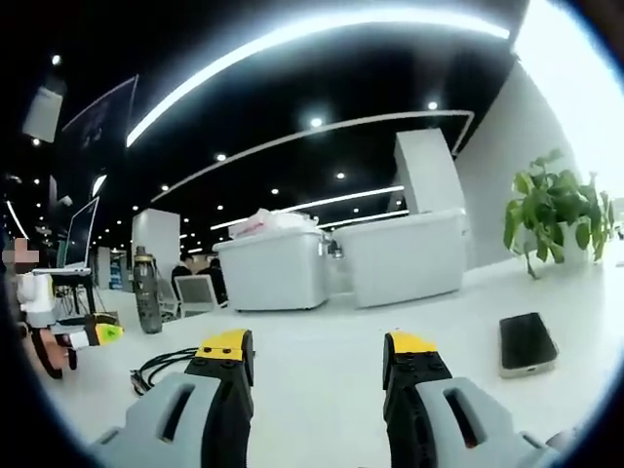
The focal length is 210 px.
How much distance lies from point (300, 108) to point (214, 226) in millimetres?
4085

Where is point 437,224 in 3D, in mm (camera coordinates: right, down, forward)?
(317, -27, 509)

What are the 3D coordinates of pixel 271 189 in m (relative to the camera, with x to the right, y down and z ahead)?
(-1.147, -1.008, 4.446)

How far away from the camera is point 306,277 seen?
65.2 cm

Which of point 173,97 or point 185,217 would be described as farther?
point 185,217

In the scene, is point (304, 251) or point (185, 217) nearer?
point (304, 251)

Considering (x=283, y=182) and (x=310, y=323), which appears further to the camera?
(x=283, y=182)

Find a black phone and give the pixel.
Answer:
(526, 341)

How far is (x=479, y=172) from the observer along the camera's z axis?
2.74 meters

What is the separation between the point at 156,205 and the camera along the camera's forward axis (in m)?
3.89

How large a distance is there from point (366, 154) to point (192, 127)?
3.00 metres

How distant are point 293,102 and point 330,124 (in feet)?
1.89

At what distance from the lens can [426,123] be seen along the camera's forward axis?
8.831 feet

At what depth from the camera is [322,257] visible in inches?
29.16

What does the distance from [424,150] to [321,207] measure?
3164 mm

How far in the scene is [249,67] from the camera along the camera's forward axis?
157.0 centimetres

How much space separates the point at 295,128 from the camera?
2.72 metres

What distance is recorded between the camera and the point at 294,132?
9.203 ft
